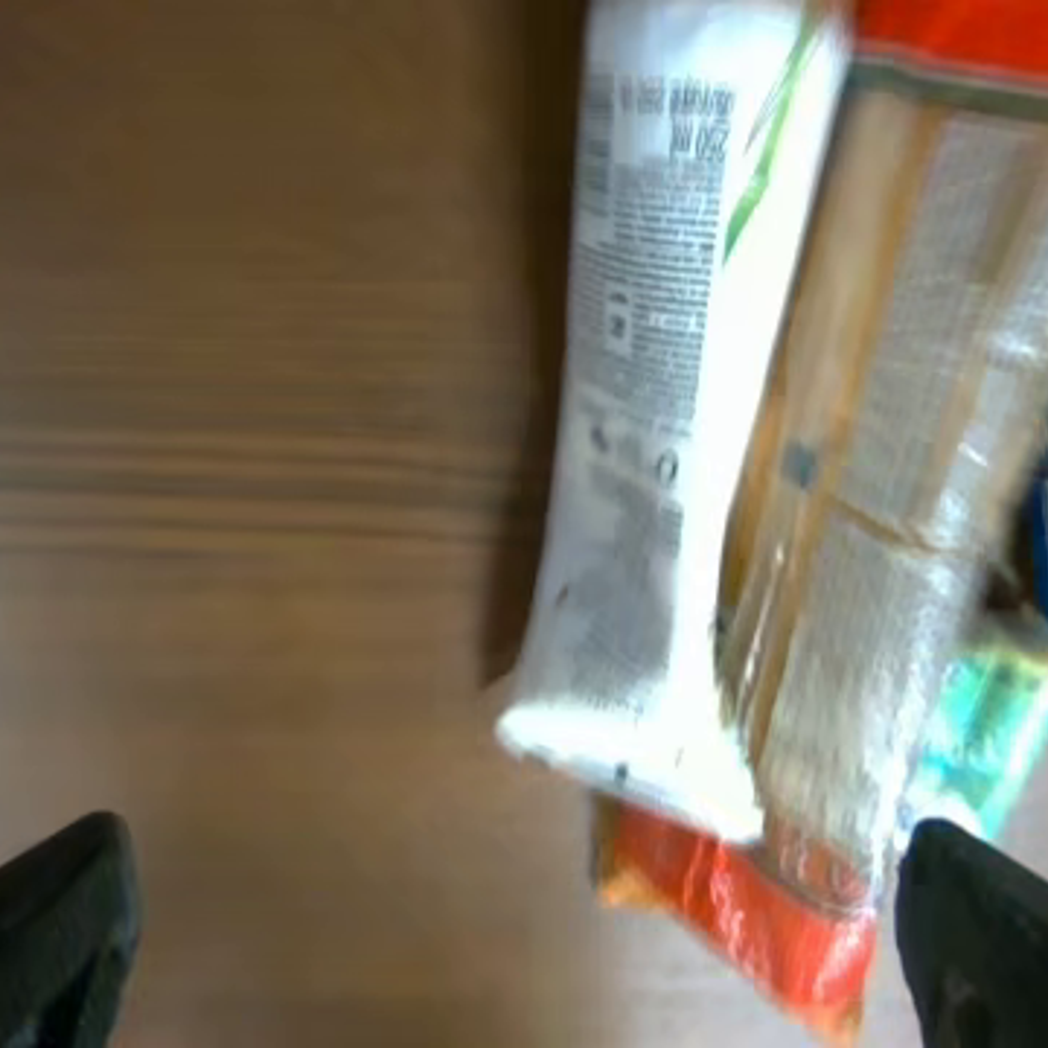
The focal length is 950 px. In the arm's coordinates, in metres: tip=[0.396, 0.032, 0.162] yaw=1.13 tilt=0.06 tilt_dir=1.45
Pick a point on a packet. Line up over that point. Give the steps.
Packet: pixel (711, 74)
Going straight down, the gripper lands at: (482, 396)
Error right in the picture ≈ 0.042 m
Error up in the picture ≈ 0.076 m
Picture right, in the arm's axes = (cos(yaw), sin(yaw)) = (cos(1.13), sin(1.13)) = (0.427, 0.904)
Picture up, in the arm's axes = (-sin(yaw), cos(yaw)) = (-0.904, 0.427)
Move = error right · picture right + error up · picture up = 0.042 · (0.427, 0.904) + 0.076 · (-0.904, 0.427) = (-0.051, 0.070) m
New position = tip + move = (0.396, 0.032) + (-0.051, 0.070) = (0.345, 0.102) m
Length of the move = √((-0.051)² + 0.070²) = 0.087 m
Lined up to begin with (within 0.02 m)? 0.087 ≥ 0.02, so no
